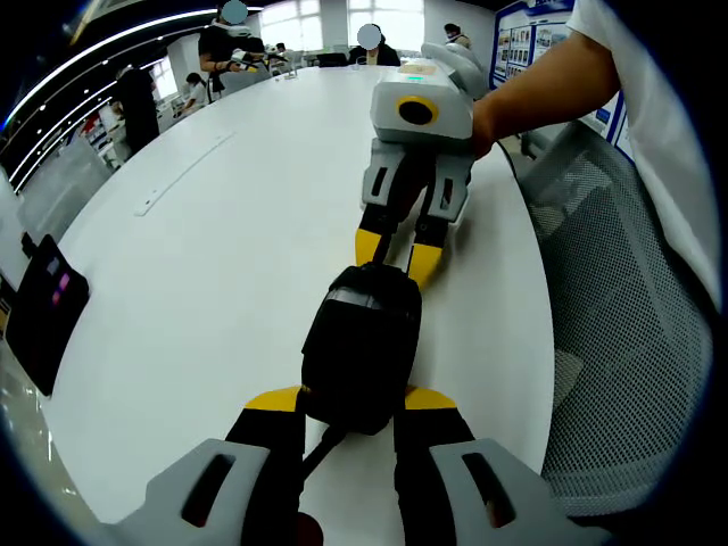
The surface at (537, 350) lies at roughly 16.0 centimetres from the camera.
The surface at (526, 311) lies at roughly 18.2 centimetres from the camera.
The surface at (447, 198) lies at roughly 17.1 centimetres from the camera.
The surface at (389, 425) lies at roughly 13.6 centimetres from the camera.
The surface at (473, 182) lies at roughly 29.2 centimetres from the camera.
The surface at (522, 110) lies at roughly 18.6 centimetres from the camera.
